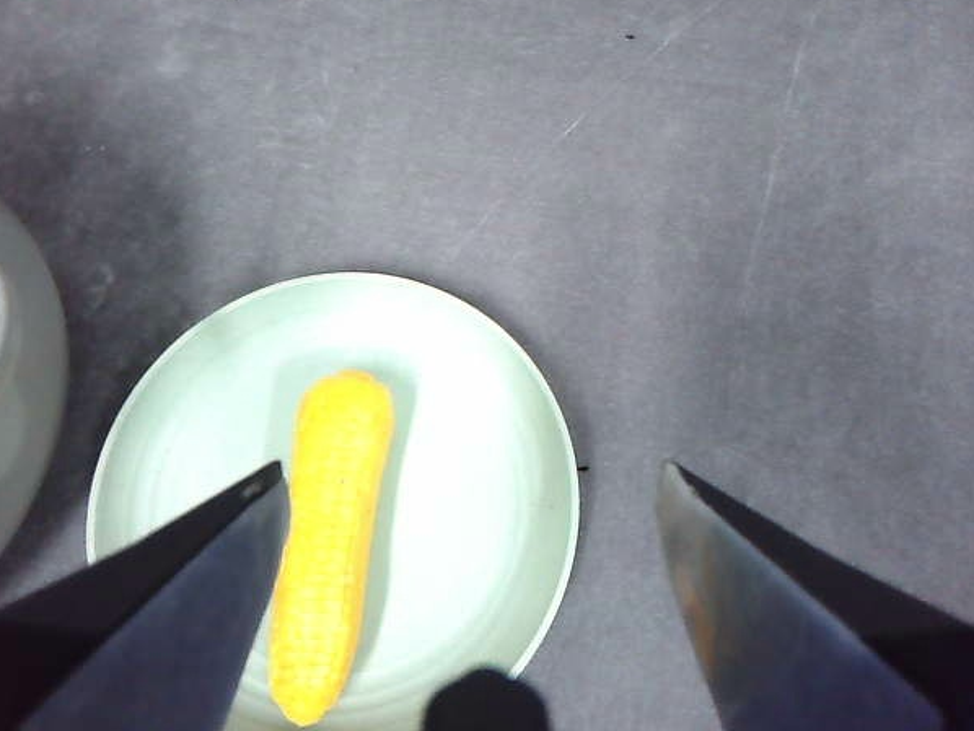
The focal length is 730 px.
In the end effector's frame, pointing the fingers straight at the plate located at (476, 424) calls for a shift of 0.002m right and 0.084m down.
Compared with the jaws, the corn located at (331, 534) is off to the left.
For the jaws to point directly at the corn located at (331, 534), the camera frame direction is down.
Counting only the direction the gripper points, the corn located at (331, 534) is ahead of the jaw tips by 0.120m.
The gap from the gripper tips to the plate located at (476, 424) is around 0.198m.
